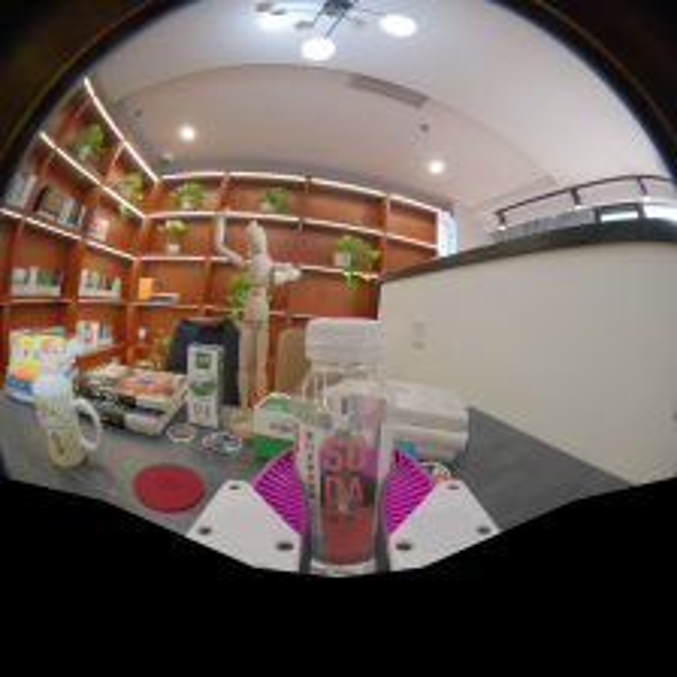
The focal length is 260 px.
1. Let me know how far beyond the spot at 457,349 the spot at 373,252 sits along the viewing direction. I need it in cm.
That's about 150.4 cm.
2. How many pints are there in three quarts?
There are six pints in three quarts.
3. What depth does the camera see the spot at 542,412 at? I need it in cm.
Roughly 39.7 cm.
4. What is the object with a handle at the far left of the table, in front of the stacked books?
A mug
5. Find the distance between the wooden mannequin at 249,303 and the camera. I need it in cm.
It's about 37.1 cm away.
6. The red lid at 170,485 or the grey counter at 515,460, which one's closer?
It's the red lid.
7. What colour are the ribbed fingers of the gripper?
The ribbed fingers are bright purple-magenta.
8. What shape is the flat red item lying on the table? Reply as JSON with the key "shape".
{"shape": "round"}
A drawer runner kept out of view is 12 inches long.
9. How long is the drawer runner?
The drawer runner is 12 inches long.
